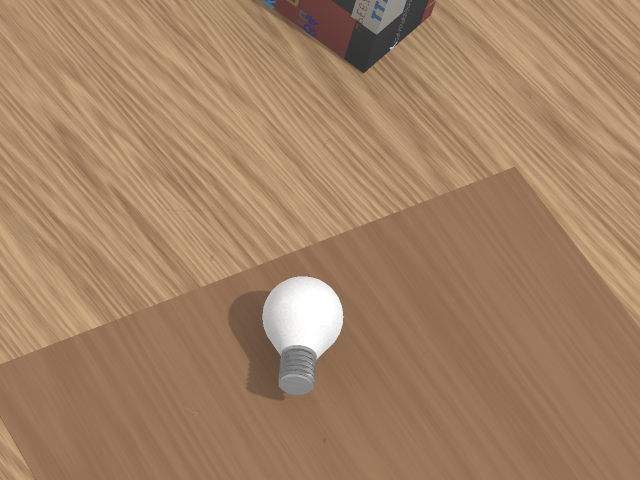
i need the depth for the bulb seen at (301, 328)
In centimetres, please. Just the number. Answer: 70.1
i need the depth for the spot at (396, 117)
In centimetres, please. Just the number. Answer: 81.1
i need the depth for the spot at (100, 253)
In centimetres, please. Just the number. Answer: 73.5
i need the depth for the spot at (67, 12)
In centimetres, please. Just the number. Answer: 80.9
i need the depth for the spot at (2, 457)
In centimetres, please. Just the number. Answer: 67.2
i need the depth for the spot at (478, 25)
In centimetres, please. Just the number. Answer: 85.6
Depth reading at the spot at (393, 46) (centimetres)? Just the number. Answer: 83.4
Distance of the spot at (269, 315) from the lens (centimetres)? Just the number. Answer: 70.8
